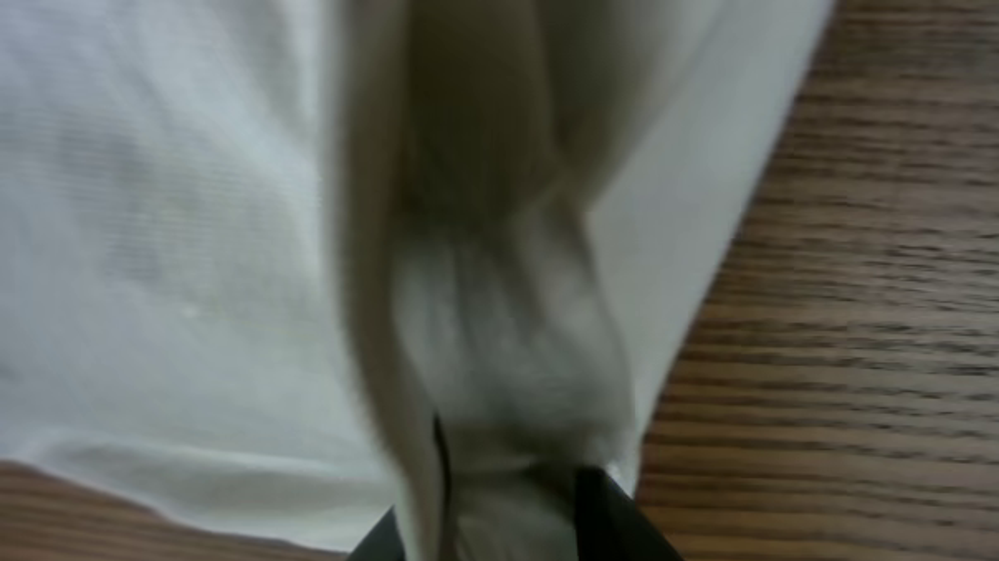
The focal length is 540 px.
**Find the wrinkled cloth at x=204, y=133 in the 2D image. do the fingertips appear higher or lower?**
lower

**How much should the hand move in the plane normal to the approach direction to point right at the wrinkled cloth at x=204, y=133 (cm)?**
5.0 cm to the left, 6.0 cm up

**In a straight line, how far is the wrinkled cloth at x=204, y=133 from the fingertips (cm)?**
about 7.9 cm

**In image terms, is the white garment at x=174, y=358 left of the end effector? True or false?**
true

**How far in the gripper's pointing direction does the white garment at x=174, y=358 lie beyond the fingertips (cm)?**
about 1.9 cm

